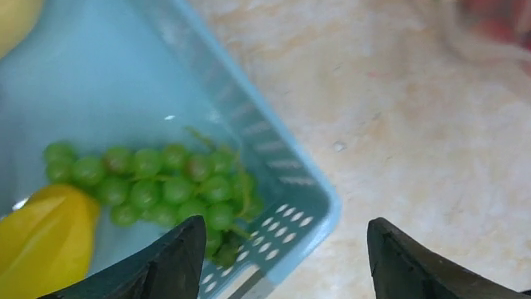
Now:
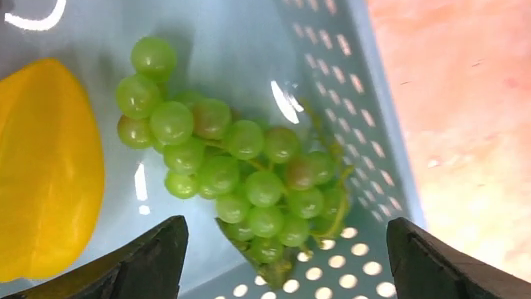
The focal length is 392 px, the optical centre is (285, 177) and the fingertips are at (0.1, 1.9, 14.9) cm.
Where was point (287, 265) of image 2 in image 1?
[237, 250]
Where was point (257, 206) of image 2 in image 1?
[178, 204]
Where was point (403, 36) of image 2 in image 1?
[273, 61]
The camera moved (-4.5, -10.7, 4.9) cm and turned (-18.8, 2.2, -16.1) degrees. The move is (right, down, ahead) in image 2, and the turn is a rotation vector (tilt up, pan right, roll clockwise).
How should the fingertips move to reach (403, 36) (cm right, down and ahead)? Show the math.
In image 1: (273, 61)
Lens distortion: small
Corrected for the turn = (273, 61) rotated by (18.8, -2.2, 16.1) degrees = (313, -99)
Shift in y = -99 - 36 = -135 px
Pixels from centre = -99 - 177 = -276 px
Depth = (focal length · move down - pixels from centre · move ahead) / shift = (392 · (-10.7) - (-276) · 4.9) / (-135) = (-4194.4 - (-1352.4)) / (-135) = -2842 / (-135) = 21.1 cm
Right of the camera = (x - centre x) · depth / focal length = (403 - 285) · 21.1 / 392 = 6.4 cm
Down from the camera = (y - centre y) · depth / focal length = (36 - 177) · 21.1 / 392 = -7.6 cm
Offset = (right, down, depth) - fingertips = (6.4, -7.6, 21.1) - (0.1, 1.9, 14.9) = (6.3, -9.5, 6.2) cm
If I closed now, would that point be between the fingertips? no
